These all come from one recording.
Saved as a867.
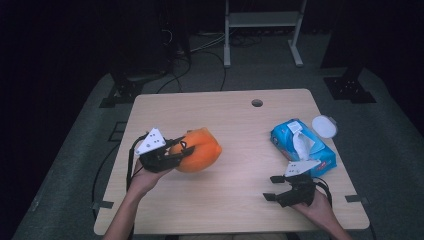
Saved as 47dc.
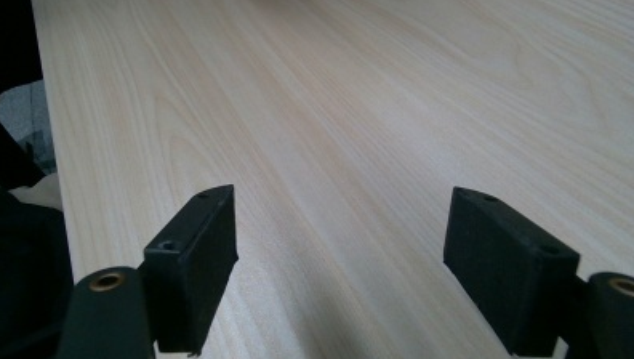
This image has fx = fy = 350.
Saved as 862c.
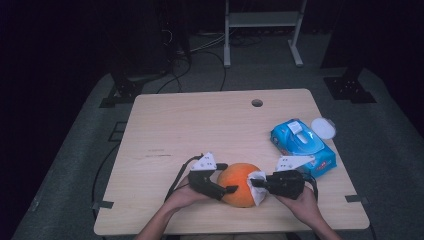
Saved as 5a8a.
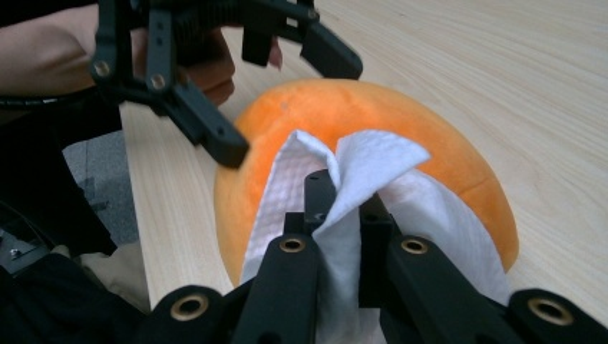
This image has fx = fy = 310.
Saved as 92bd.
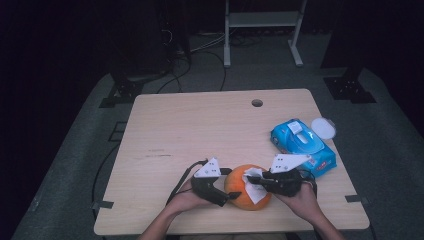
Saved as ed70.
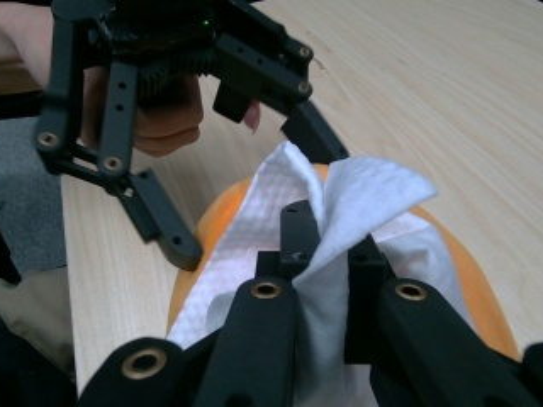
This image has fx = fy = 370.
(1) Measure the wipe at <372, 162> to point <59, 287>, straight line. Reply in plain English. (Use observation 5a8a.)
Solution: The distance separating the wipe at <372, 162> and point <59, 287> is roughly 31.4 centimeters.
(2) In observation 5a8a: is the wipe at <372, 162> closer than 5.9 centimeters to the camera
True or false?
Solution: false
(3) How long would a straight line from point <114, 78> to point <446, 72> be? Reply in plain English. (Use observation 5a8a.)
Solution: Going straight from point <114, 78> to point <446, 72> covers 26.4 centimeters.
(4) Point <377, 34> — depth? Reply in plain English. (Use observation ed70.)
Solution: Point <377, 34> has a depth from the camera of 43.1 centimeters.
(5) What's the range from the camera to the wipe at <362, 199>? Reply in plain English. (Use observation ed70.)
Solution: The wipe at <362, 199> has a depth from the camera of 8.3 centimeters.
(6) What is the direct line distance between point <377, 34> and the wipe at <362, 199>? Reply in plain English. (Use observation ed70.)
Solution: The distance of point <377, 34> from the wipe at <362, 199> is about 41.4 centimeters.
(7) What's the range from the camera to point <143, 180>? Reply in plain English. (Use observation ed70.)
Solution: Point <143, 180> sits 13.5 centimeters from the camera.
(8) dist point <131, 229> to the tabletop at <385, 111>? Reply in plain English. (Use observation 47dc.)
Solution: Point <131, 229> and the tabletop at <385, 111> sit about 13.8 centimeters from each other.
